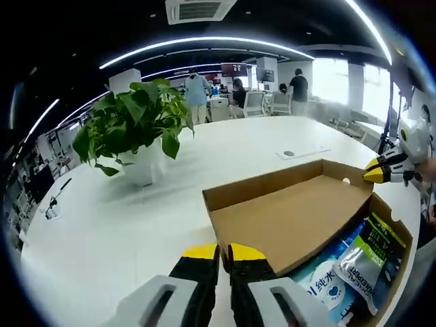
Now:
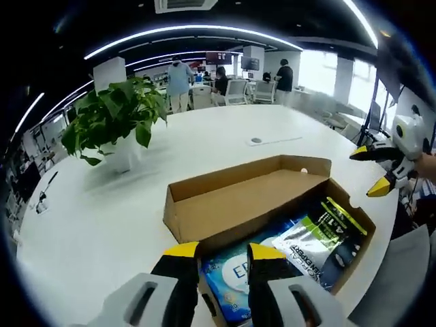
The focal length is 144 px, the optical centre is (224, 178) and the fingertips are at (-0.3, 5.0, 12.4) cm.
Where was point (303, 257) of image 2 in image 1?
[360, 278]
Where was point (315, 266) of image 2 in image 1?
[369, 286]
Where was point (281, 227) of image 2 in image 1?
[334, 248]
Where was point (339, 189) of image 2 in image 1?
[382, 204]
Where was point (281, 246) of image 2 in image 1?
[339, 269]
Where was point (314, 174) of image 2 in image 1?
[355, 186]
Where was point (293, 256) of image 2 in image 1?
[351, 279]
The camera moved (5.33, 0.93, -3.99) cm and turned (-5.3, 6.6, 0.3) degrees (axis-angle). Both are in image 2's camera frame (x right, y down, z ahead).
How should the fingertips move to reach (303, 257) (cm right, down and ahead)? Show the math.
Match in image 1: (360, 278)
Lens distortion: too large to triangulate
Depth ≈ 15.3 cm
Right of the camera ≈ 10.8 cm
Down from the camera ≈ 10.8 cm
Offset = (right, down, depth) - fingertips = (10.8, 10.8, 15.3) - (-0.3, 5.0, 12.4) = (11.1, 5.8, 2.9) cm
Between the fingers? no
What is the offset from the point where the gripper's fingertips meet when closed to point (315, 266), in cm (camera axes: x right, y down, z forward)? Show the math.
Match in image 1: (369, 286)
Lens distortion: too large to triangulate
Depth ≈ 13.7 cm
Right of the camera ≈ 12.2 cm
Down from the camera ≈ 11.9 cm
Offset = (right, down, depth) - fingertips = (12.2, 11.9, 13.7) - (-0.3, 5.0, 12.4) = (12.5, 6.9, 1.3) cm
Between the fingers? no
